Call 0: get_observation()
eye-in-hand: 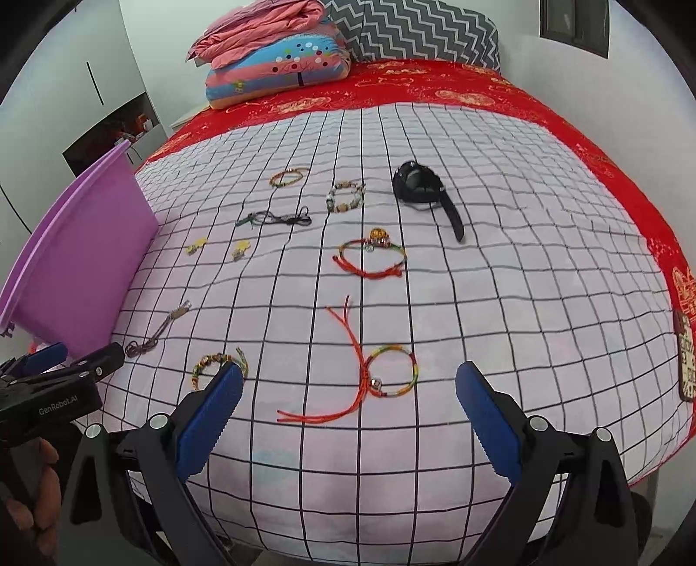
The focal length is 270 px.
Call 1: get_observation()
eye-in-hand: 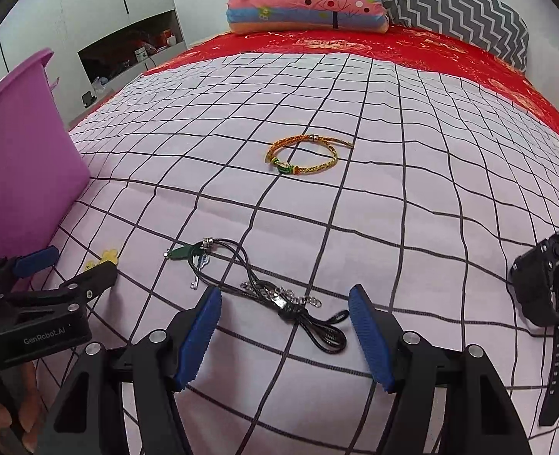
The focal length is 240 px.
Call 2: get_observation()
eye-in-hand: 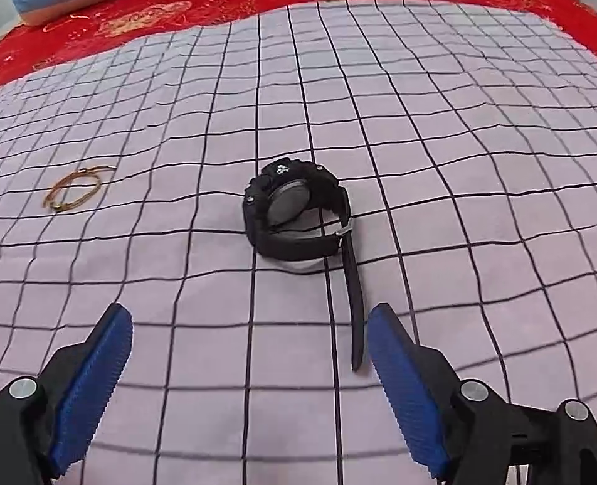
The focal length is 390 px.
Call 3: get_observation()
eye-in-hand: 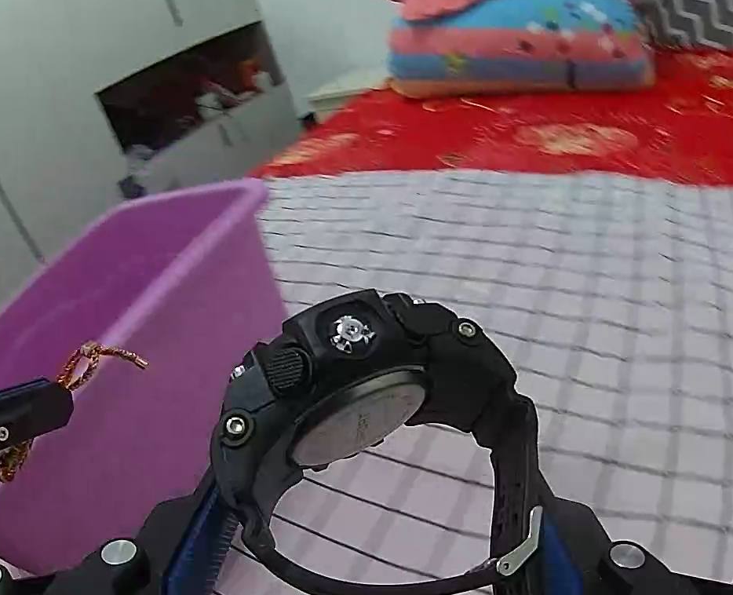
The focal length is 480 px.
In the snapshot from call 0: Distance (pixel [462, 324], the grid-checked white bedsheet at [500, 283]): 70 millimetres
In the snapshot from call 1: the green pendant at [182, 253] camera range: 145 millimetres
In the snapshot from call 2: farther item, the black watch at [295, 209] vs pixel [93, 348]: the black watch at [295, 209]
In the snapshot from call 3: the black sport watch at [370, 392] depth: 103 millimetres
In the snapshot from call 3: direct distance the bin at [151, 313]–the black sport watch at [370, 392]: 213 millimetres
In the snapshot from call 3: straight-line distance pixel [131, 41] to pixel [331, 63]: 990 millimetres
